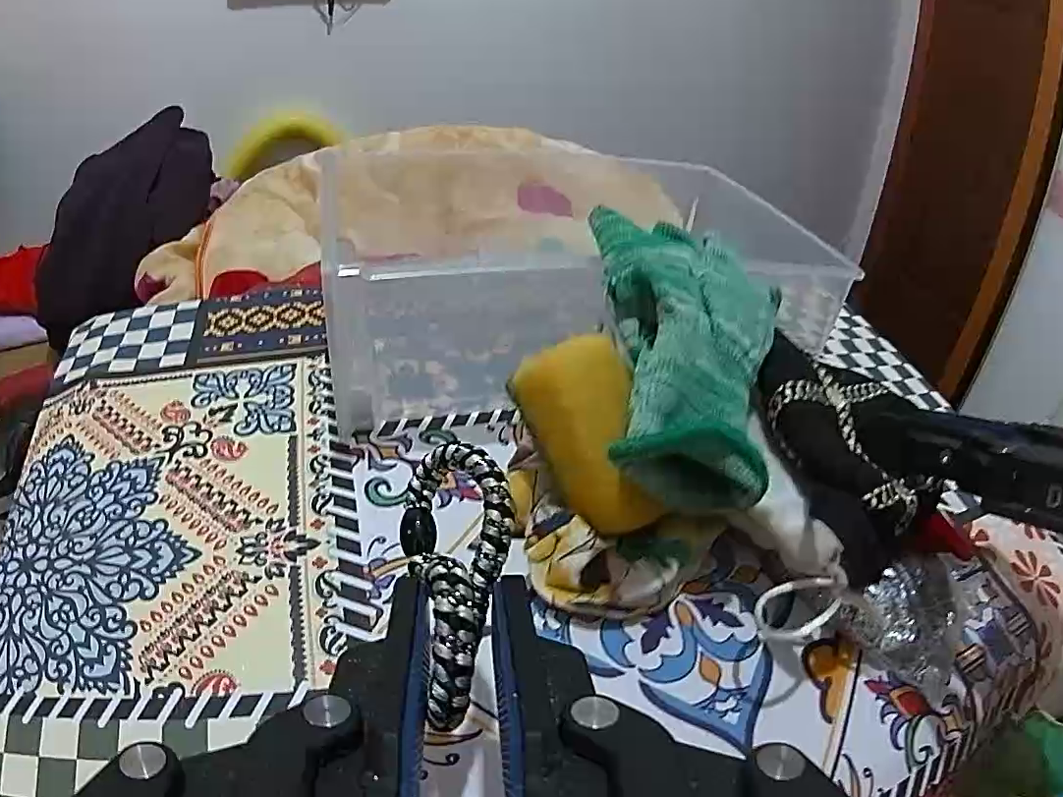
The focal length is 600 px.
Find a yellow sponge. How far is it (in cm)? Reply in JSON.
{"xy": [574, 387], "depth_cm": 18.2}
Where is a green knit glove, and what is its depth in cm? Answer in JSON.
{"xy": [695, 324], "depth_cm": 17.2}
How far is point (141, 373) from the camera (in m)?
0.28
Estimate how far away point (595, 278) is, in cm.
22.2
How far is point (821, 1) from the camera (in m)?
1.36
